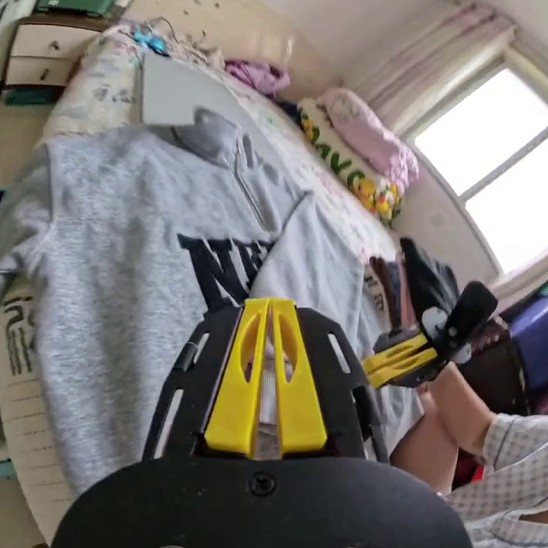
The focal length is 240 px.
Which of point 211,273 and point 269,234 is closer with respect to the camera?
point 211,273

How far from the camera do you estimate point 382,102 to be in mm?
1874

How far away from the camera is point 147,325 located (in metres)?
0.20

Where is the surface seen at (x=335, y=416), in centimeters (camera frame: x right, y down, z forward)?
(1.9, 4.3, 6.4)

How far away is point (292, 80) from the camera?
189.2cm

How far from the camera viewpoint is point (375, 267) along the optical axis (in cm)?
73.3

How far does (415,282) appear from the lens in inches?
25.52

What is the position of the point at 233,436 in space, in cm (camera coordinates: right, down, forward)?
(-1.1, 4.6, 5.7)

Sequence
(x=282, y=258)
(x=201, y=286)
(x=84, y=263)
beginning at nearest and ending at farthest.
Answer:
1. (x=84, y=263)
2. (x=201, y=286)
3. (x=282, y=258)

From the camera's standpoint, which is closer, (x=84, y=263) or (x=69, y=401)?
(x=69, y=401)

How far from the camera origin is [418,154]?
1903 mm

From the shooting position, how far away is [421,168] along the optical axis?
6.030 ft

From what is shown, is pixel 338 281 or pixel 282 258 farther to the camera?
pixel 338 281

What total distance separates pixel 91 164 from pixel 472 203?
2.56 m

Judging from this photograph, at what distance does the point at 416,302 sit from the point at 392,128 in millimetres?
1969

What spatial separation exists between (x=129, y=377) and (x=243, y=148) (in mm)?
567

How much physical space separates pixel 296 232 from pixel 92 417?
1.530 feet

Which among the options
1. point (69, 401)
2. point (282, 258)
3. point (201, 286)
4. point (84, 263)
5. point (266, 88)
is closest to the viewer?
point (69, 401)

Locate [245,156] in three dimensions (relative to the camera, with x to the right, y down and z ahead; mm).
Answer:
(-67, -285, 546)

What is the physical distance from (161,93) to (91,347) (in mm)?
743

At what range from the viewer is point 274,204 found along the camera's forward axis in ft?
1.71

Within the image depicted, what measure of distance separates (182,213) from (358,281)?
0.44 m

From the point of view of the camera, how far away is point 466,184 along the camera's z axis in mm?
1733
